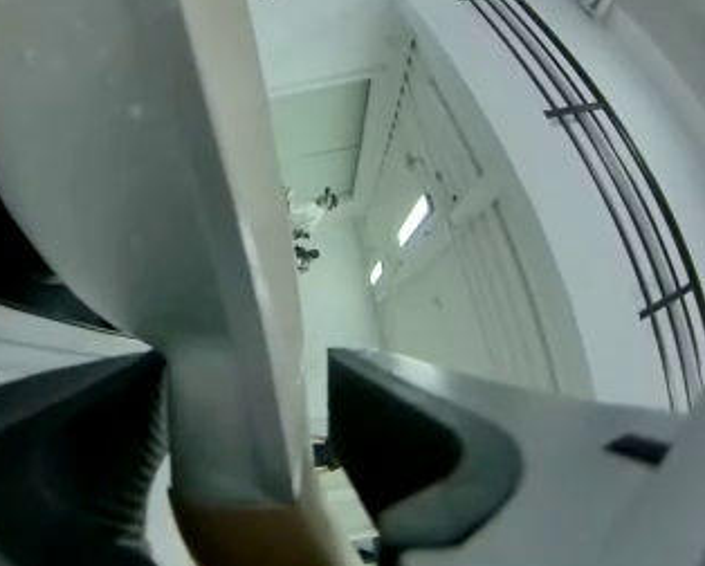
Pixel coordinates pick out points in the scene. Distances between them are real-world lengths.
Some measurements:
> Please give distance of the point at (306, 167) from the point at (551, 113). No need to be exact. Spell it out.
three hundred sixty-four centimetres
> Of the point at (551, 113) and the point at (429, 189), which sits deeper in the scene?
the point at (429, 189)
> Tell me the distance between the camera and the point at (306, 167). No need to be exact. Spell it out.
five hundred nine centimetres
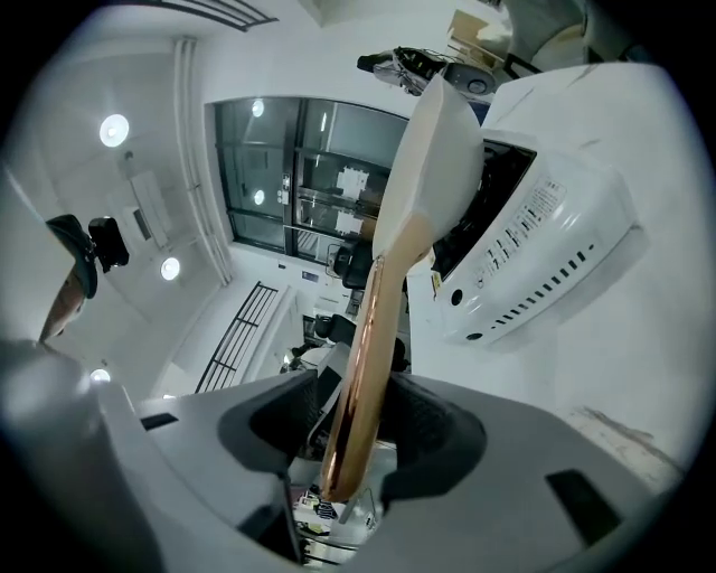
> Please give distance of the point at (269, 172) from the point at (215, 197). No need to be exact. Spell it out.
one hundred forty-six centimetres
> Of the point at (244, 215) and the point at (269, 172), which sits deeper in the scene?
the point at (244, 215)
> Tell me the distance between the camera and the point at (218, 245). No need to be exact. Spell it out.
three hundred sixty-seven centimetres
